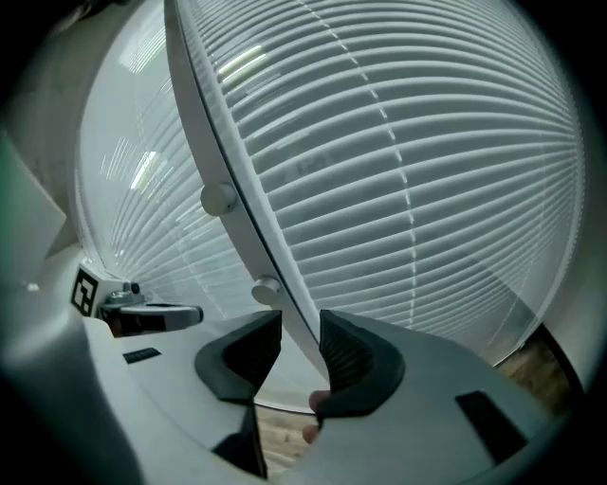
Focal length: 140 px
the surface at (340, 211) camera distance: 0.155 meters
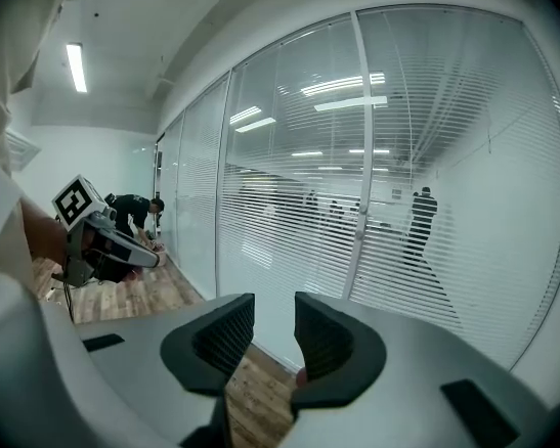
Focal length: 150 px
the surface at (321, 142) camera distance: 0.721 meters
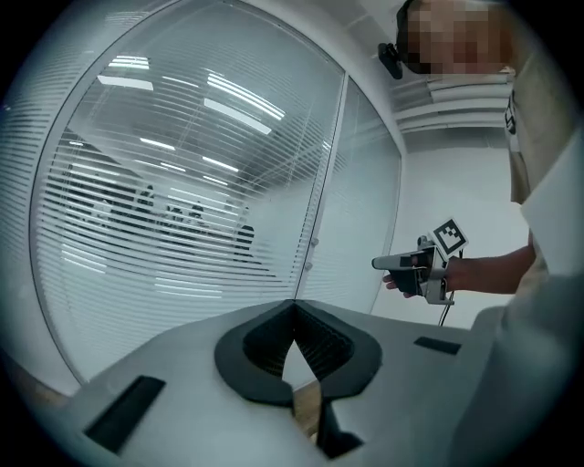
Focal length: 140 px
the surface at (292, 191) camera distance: 0.547 meters
